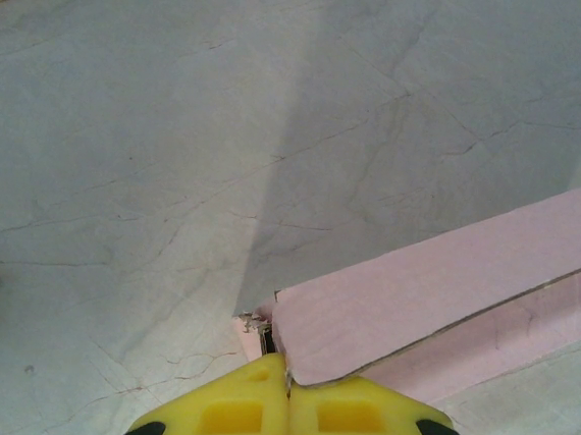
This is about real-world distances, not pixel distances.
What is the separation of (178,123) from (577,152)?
0.271 metres

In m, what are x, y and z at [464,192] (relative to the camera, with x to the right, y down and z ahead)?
(0.112, -0.016, 0.259)

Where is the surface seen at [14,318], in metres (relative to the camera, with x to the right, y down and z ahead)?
(-0.140, 0.051, 0.198)

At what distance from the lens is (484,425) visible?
0.767ft

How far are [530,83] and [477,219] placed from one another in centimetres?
11.2

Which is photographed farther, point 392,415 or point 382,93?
point 382,93

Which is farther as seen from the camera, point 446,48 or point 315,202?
point 446,48

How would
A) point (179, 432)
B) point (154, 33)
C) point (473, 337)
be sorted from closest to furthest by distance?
point (179, 432) < point (473, 337) < point (154, 33)

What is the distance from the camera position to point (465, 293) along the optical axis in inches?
3.59

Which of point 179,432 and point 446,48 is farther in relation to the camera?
point 446,48

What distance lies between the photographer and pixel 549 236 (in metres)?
0.102

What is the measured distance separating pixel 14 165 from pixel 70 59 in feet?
0.223

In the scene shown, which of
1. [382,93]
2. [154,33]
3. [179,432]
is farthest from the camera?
[382,93]

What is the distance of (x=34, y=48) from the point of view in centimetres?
22.4

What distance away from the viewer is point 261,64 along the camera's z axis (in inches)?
9.78

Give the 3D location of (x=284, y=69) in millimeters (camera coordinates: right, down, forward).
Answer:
(-4, -92, 251)

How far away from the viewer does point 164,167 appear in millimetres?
226

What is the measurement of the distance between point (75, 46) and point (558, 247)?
253 mm

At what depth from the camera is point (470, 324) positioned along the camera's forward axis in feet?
0.287

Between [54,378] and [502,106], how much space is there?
318 millimetres

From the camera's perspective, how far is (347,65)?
10.22 inches

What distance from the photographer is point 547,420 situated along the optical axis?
0.242 m
